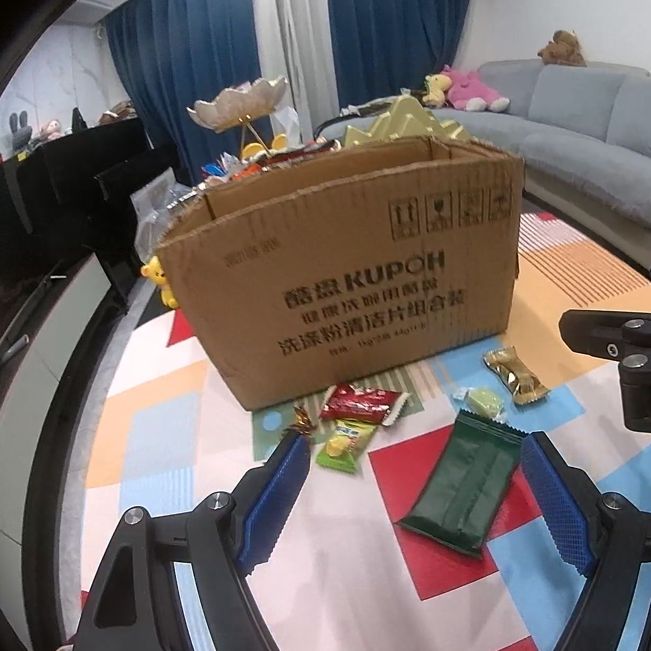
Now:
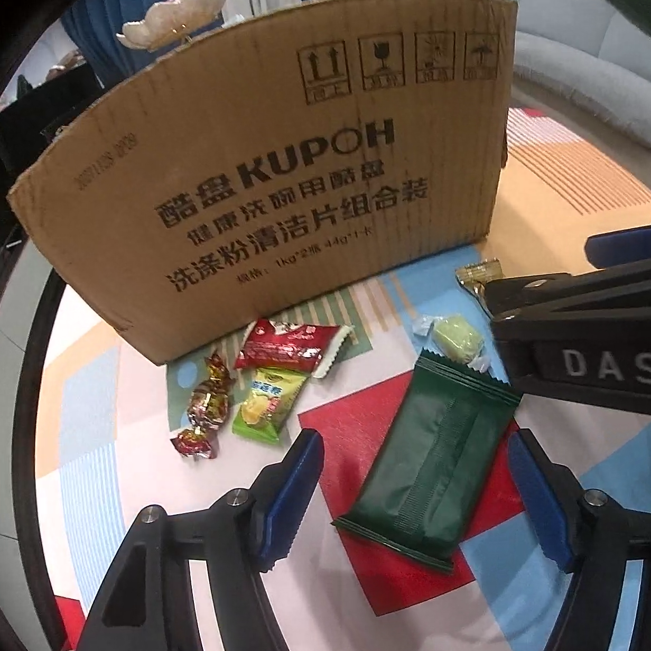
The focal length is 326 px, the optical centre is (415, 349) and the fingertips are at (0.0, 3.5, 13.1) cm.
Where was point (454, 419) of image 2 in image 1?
[482, 455]
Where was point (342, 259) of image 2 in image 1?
[403, 345]
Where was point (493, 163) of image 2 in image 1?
[509, 278]
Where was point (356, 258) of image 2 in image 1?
[413, 345]
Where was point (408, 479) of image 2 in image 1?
[449, 494]
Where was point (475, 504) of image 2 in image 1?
[499, 511]
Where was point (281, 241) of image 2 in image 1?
[365, 329]
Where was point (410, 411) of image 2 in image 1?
[452, 450]
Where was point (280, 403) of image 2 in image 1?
[358, 442]
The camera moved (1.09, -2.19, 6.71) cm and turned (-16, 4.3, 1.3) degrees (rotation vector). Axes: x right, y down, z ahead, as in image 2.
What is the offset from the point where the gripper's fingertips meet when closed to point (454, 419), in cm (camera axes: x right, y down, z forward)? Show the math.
In image 1: (482, 455)
Lens distortion: too large to triangulate
Estimated depth ≈ 13.9 cm
Right of the camera = (x - centre x) × depth / focal length = (454 - 415) × 13.9 / 326 = 1.7 cm
Down from the camera = (y - centre y) × depth / focal length = (419 - 349) × 13.9 / 326 = 3.0 cm
From the fingertips = (right, down, depth) - fingertips = (1.7, 3.0, 13.9) - (0.0, 3.5, 13.1) = (1.7, -0.5, 0.8) cm
Between the fingers? maybe
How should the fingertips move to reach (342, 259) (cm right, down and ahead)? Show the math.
In image 1: (403, 345)
Lens distortion: too large to triangulate
Estimated depth ≈ 16.3 cm
Right of the camera ≈ -3.8 cm
Down from the camera ≈ -4.7 cm
From the fingertips = (right, down, depth) - fingertips = (-3.8, -4.7, 16.3) - (0.0, 3.5, 13.1) = (-3.8, -8.2, 3.2) cm
Between the fingers? no
